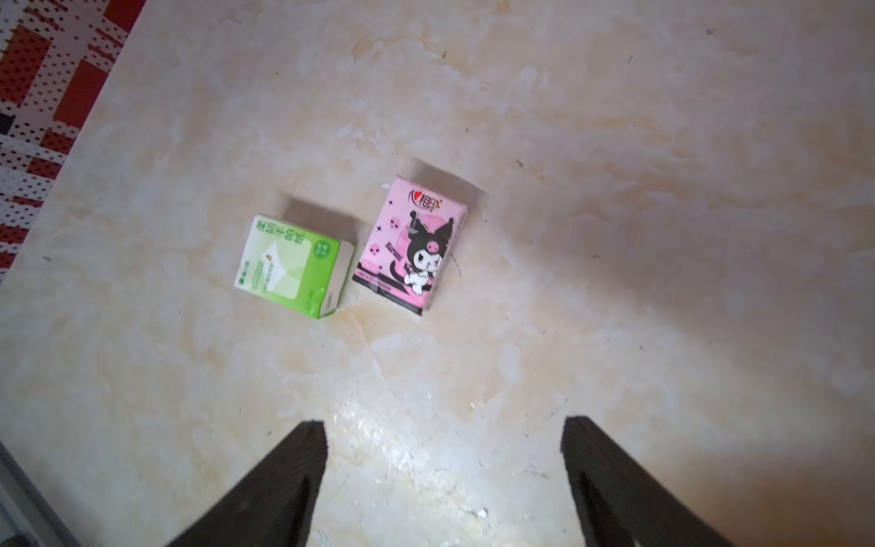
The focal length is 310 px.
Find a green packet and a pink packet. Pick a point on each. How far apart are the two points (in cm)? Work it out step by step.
Green packet: pixel (294, 266), depth ≈ 21.3 cm
Pink packet: pixel (412, 245), depth ≈ 19.6 cm
Gap in the image plane ≈ 8.4 cm
Depth gap = 21.3 - 19.6 = 1.7 cm
Distance = sqrt(gap in the image plane^2 + depth gap^2) = sqrt(8.4^2 + 1.7^2) = 8.6 cm
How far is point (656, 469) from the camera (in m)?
0.182
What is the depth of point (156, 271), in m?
0.274
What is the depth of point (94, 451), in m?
0.273
